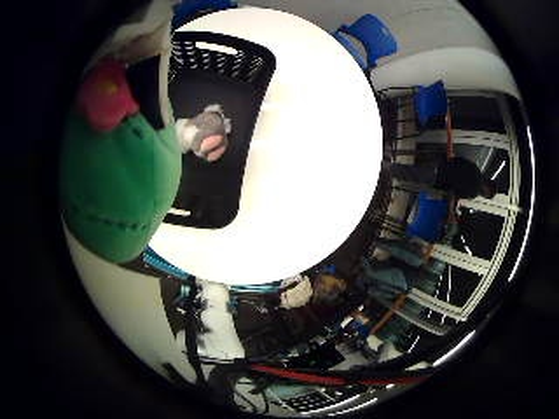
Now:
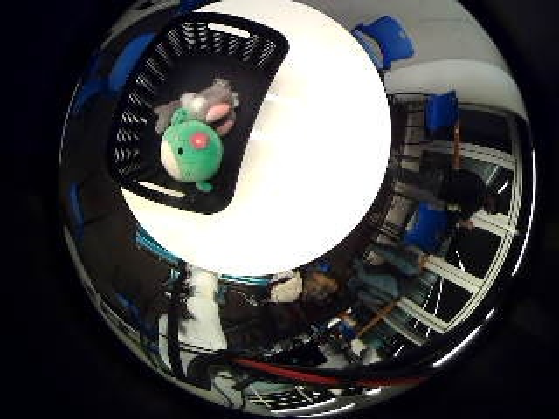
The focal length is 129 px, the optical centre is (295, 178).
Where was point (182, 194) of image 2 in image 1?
[188, 212]
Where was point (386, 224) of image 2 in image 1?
[388, 219]
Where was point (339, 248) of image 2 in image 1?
[343, 249]
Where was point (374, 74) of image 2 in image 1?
[360, 73]
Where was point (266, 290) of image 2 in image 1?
[276, 297]
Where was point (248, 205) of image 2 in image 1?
[252, 215]
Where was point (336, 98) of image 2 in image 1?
[325, 104]
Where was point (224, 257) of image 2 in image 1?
[233, 268]
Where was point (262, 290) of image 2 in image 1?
[273, 297]
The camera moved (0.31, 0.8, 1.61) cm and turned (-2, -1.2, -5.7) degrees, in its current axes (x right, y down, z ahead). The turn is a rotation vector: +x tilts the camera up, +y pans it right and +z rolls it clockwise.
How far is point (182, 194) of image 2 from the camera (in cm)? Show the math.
Match in image 1: (188, 212)
Lens distortion: too large to triangulate
Depth by eye ~ 19.3 cm
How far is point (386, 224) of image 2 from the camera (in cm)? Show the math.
Match in image 1: (388, 219)
Lens distortion: too large to triangulate
Depth by eye ~ 196.9 cm
